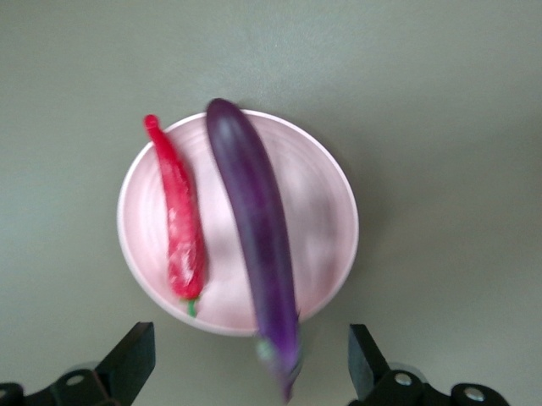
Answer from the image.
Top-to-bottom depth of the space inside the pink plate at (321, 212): 2.3 centimeters
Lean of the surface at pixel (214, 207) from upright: 87°
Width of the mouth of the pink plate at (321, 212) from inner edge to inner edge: 18.8 centimeters
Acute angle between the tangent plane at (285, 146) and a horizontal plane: 29°
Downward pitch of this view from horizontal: 73°
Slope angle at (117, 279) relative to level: 0°
